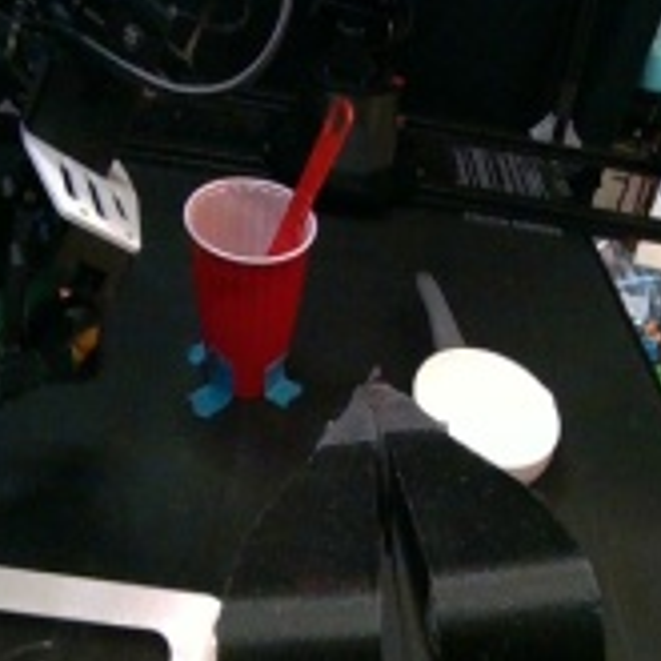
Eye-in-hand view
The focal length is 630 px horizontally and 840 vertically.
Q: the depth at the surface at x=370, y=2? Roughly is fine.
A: 0.67 m
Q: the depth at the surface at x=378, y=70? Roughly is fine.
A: 0.71 m
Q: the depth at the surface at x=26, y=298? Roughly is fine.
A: 0.37 m
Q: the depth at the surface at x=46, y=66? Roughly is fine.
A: 0.33 m
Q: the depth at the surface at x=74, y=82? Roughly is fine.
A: 0.34 m
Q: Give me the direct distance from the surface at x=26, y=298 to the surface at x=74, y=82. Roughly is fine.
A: 0.10 m
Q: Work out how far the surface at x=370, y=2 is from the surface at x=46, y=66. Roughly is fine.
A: 0.42 m
